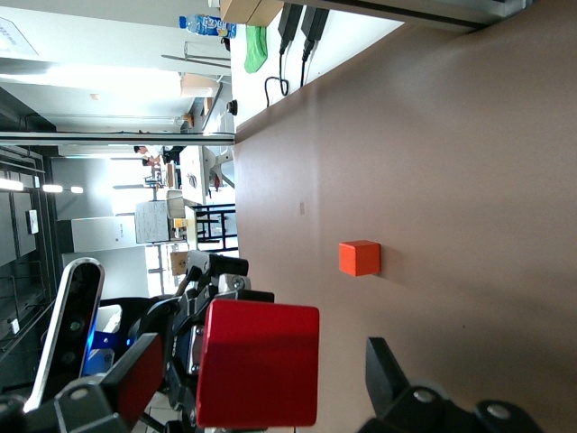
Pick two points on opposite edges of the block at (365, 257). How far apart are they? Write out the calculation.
Physical span ≈ 6.5 cm
Opposite edges: (340, 257), (380, 257)
Span in the image = 380 - 340 = 40 px
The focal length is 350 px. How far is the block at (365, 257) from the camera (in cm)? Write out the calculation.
Distance = focal length · physical span / span in the image = 350 · 6.5 / 40 = 56.9 cm
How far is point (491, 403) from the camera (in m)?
0.102
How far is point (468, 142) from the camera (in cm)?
40.2
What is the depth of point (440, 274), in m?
0.455
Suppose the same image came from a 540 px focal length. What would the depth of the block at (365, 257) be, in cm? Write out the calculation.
Distance = focal length · physical span / span in the image = 540 · 6.5 / 40 = 87.8 cm
